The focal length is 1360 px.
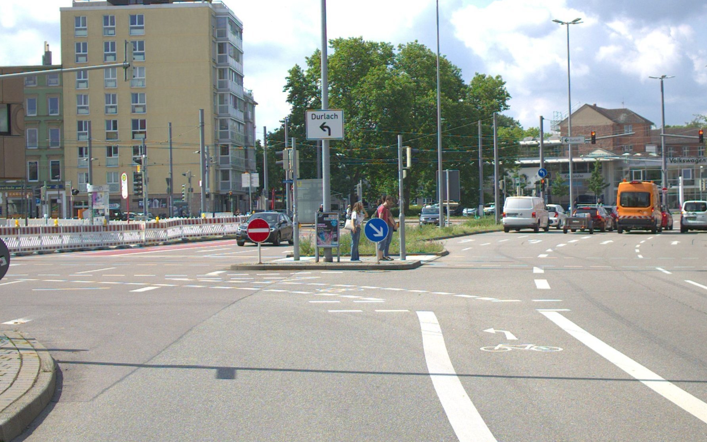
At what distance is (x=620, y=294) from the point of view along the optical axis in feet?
78.6

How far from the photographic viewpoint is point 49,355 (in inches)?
520

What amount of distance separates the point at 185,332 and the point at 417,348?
10.4 feet

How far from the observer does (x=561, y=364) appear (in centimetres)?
1360

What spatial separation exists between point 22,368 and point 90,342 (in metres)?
3.44

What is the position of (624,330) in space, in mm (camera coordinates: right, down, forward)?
(3453, 1387, 17311)

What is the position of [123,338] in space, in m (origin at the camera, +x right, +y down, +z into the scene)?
(-2.70, 1.37, 15.98)

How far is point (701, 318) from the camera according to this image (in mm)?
19179

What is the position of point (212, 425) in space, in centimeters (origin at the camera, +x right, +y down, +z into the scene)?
(-101, 146, 980)

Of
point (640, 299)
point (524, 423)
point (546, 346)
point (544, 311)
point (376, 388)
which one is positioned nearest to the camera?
point (524, 423)

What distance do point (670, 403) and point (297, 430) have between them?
324 centimetres

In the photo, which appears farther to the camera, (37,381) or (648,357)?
(648,357)

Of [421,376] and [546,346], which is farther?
[546,346]

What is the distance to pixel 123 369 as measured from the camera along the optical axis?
13.0m

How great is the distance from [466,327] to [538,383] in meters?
5.28

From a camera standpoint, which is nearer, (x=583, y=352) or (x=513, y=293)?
(x=583, y=352)

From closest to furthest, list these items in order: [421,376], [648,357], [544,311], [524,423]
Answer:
[524,423], [421,376], [648,357], [544,311]

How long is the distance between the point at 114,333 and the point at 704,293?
12178mm

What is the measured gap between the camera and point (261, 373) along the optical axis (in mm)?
12747

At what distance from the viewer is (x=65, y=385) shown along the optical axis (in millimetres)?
11700

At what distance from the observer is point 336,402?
10.9m

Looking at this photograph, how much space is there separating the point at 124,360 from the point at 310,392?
2939mm

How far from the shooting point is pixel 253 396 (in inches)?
442
